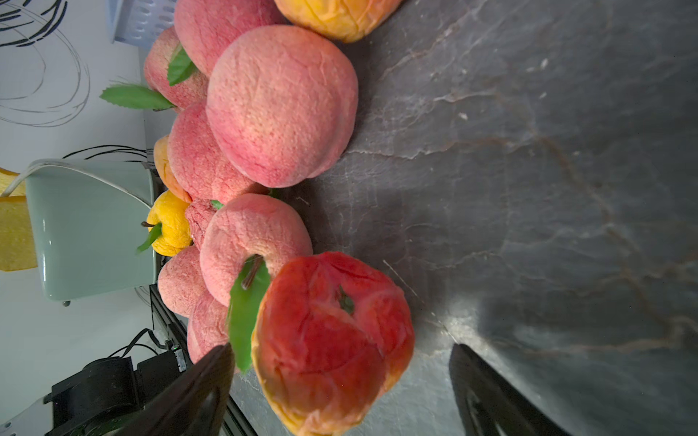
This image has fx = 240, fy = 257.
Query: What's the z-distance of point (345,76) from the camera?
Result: 10.6 centimetres
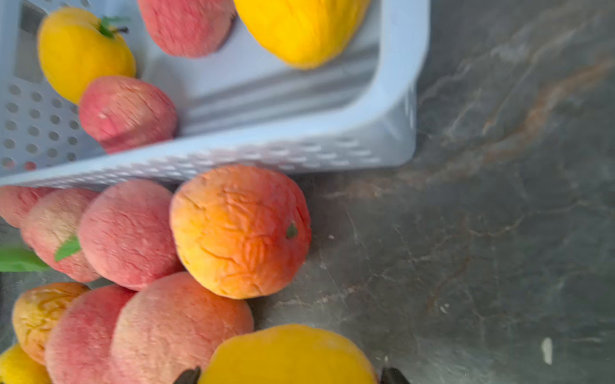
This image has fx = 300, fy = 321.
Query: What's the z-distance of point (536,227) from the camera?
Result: 12.3 centimetres
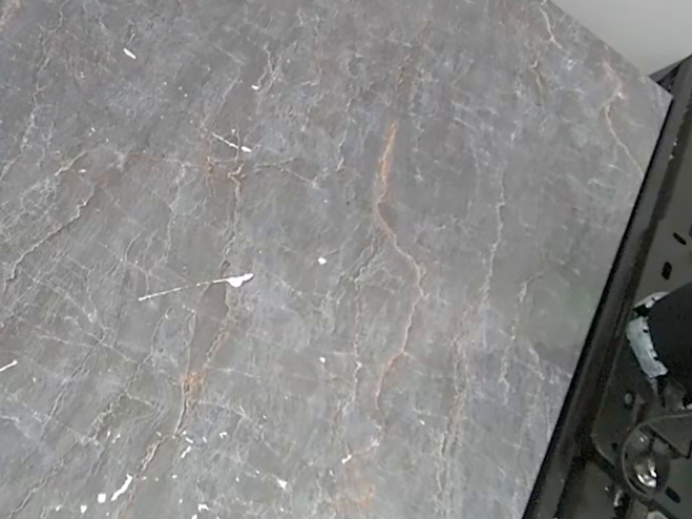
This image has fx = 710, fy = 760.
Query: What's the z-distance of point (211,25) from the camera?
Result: 46.0 centimetres
